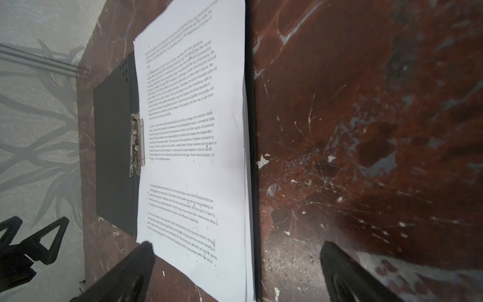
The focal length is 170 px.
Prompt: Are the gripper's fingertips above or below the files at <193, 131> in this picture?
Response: below

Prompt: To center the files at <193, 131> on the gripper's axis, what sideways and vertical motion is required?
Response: 0.045 m left, 0.021 m up

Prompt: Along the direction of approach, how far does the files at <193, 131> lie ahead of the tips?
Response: 0.121 m

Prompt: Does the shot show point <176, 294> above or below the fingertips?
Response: below

